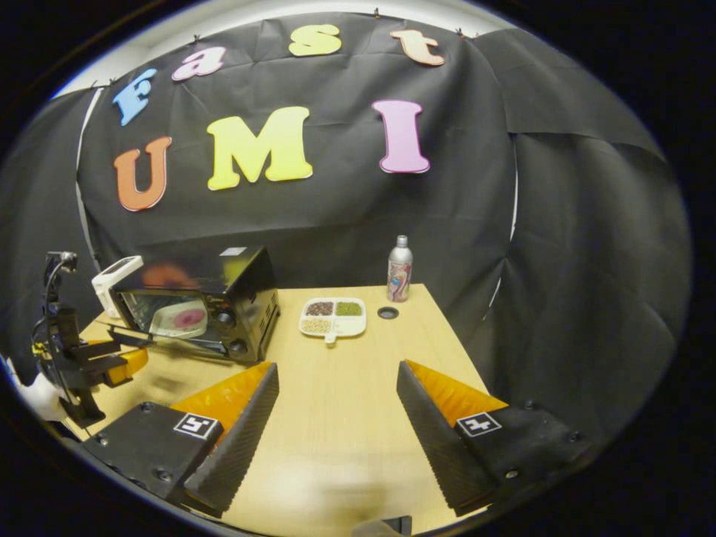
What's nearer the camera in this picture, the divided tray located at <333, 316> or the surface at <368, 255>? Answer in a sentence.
The divided tray located at <333, 316> is nearer.
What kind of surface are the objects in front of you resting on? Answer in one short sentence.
They are resting on a light wood-coloured tabletop.
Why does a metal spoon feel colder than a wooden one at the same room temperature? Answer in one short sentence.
Metal conducts heat away from your hand faster than wood does.
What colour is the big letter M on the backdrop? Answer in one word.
Yellow
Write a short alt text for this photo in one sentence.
A fisheye view past two gripper fingers shows a table with a toaster oven, a sectioned dish and a bottle, with colourful letters hanging behind.
